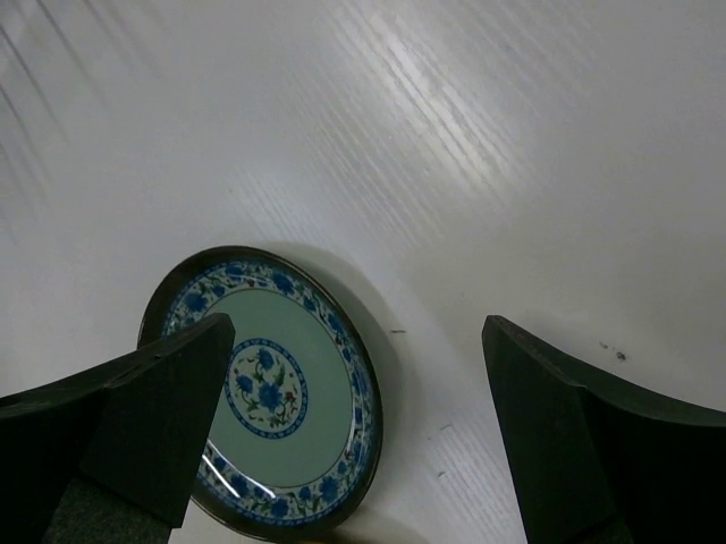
The spot at pixel (474, 102) sits 7.0 inches from the camera.
The z-distance from the camera to the spot at pixel (305, 35) is 8.1 inches.
The range offset of the spot at pixel (222, 456) beyond the spot at pixel (564, 150) is 3.2 inches.
From where the picture was taken, the spot at pixel (26, 255) is about 12.3 inches away.
The camera's distance to the spot at pixel (474, 439) comes out to 7.5 inches.
Along the camera's viewing axis, the spot at pixel (523, 150) is 6.8 inches out.
